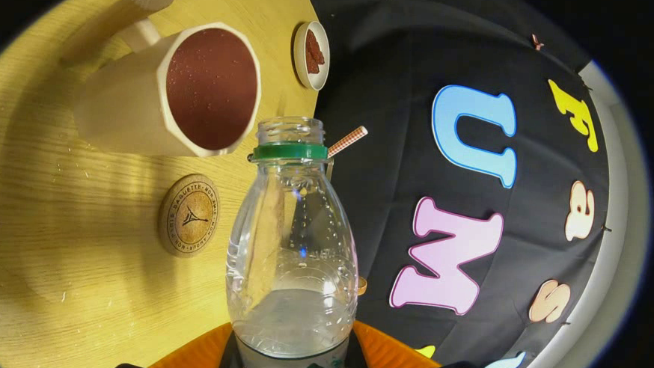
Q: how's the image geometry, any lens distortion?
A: yes, strong fisheye distortion
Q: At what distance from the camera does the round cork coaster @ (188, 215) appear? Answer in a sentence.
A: The picture puts the round cork coaster @ (188, 215) at a depth of 0.22 m.
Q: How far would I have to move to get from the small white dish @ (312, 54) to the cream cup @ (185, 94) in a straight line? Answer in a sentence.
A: distance from the small white dish @ (312, 54) to the cream cup @ (185, 94) is roughly 0.48 m
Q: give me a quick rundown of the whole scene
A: A clear plastic bottle is at the gripper, over a light wood-look table with a cream mug, a round coaster and a small white dish holding something reddish-brown. Behind the table is a black cloth backdrop with big colorful letters on it, and the view looks turned on its side.
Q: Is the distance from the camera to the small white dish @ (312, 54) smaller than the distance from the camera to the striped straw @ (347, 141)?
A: No.
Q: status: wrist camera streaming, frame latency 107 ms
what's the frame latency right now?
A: Frame latency is 107 ms.
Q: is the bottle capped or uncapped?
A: uncapped
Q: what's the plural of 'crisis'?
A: crises
